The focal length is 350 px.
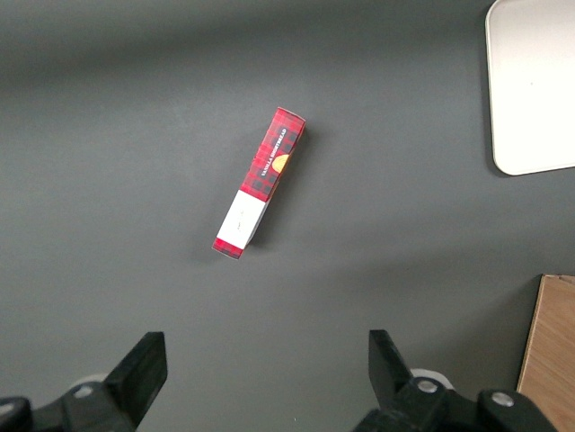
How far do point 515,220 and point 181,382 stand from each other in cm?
61.2

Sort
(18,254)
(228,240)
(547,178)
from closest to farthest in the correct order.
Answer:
(228,240) < (547,178) < (18,254)

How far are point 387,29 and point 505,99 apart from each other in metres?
0.202

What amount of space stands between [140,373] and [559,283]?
23.86 inches

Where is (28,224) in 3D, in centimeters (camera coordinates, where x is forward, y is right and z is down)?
(56.3, -42.6, 0.6)

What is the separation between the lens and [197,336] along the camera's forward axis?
58.4 cm

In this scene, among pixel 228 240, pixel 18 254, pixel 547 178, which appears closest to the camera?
pixel 228 240

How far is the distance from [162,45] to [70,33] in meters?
0.140

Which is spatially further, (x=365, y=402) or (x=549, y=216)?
(x=365, y=402)

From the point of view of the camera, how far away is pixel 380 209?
21.30 inches

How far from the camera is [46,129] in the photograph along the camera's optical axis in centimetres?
54.0

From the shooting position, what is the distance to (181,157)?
1.768ft

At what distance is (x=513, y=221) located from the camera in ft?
1.764

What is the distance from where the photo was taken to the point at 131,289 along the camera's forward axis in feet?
1.883

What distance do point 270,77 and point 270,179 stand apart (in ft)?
0.545

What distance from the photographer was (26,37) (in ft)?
1.713

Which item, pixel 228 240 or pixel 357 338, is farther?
pixel 357 338

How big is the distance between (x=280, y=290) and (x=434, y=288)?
247 mm

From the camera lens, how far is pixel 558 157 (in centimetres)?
52.0

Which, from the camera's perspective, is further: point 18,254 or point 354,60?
point 18,254

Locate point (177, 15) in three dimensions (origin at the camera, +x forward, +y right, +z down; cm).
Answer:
(50.8, -16.5, -30.0)

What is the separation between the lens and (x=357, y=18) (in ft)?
1.639

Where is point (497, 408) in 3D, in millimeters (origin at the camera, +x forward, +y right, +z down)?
(89, 53, 48)
